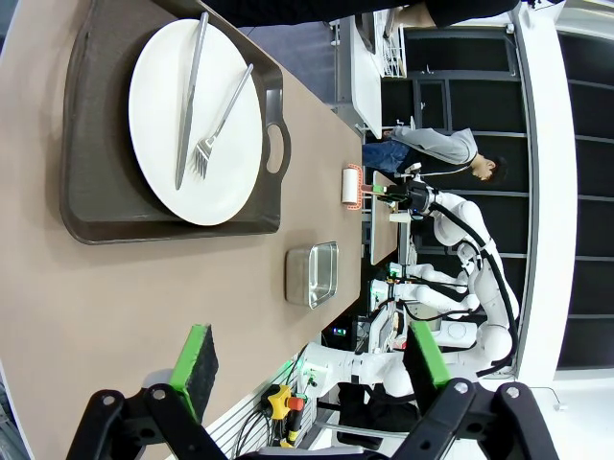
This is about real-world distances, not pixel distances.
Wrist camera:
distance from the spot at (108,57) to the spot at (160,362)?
0.334 meters

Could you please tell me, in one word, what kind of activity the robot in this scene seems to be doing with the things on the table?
Tidying

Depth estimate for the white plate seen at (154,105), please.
0.320 meters

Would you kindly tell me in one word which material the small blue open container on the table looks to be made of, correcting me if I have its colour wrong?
Metal (it's silver, not blue)

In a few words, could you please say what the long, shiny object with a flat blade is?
A table knife

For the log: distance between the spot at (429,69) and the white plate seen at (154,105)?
4.904 meters

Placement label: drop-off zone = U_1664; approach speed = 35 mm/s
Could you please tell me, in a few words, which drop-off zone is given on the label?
Zone U_1664

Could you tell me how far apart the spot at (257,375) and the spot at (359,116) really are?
1.150 meters

